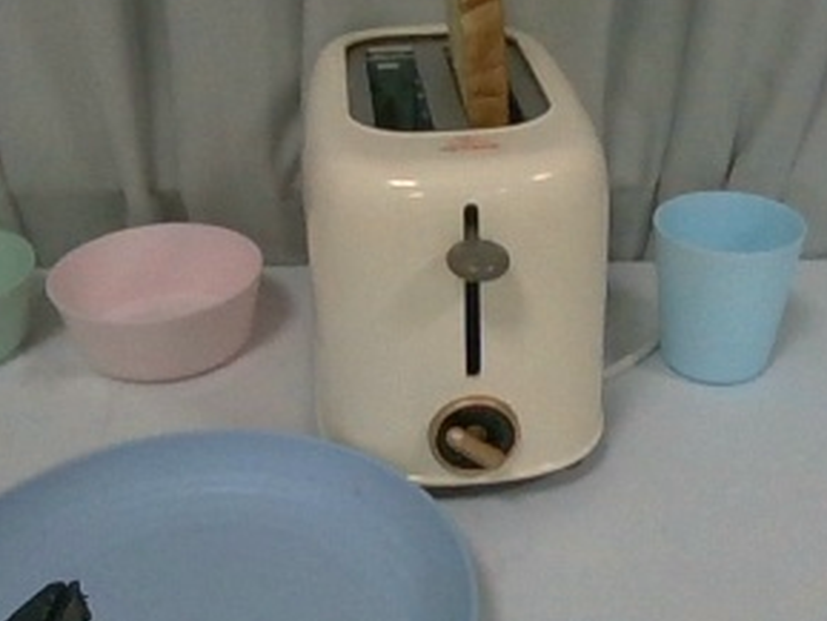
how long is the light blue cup approx. 103 millimeters
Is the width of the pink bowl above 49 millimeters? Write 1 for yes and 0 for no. 1
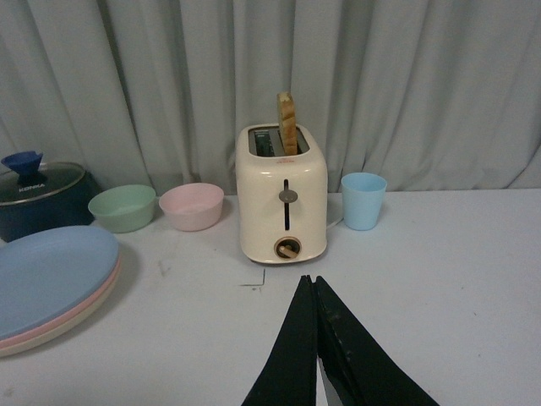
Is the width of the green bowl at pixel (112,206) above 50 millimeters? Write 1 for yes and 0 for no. 1
